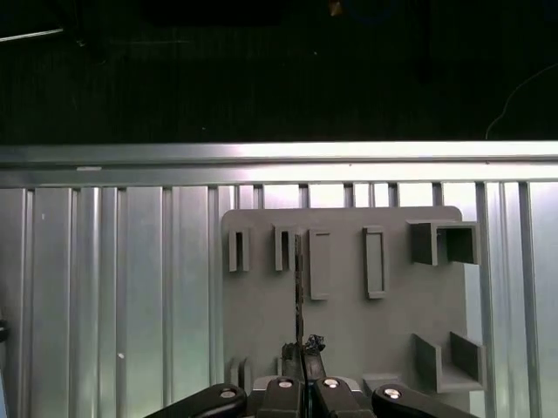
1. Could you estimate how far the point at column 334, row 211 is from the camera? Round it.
Around 30 cm
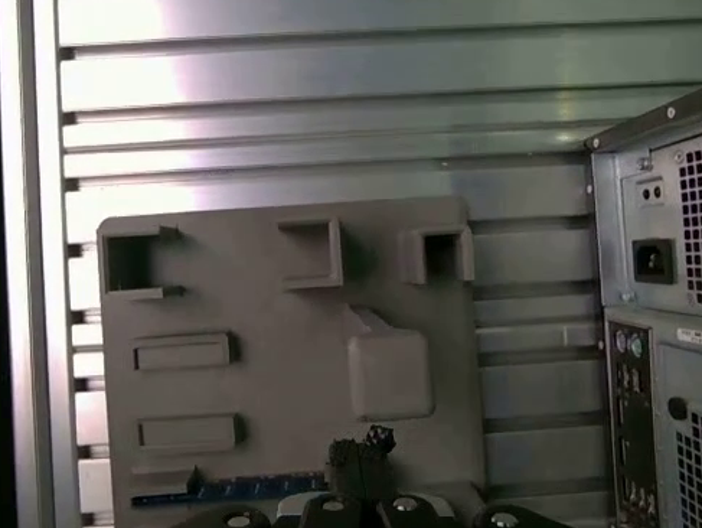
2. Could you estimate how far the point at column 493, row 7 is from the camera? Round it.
Around 35 cm
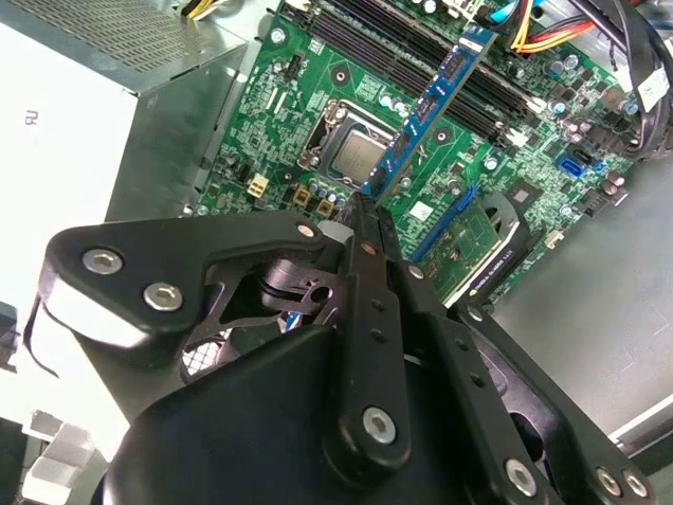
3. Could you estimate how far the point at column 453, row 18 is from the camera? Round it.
Around 23 cm
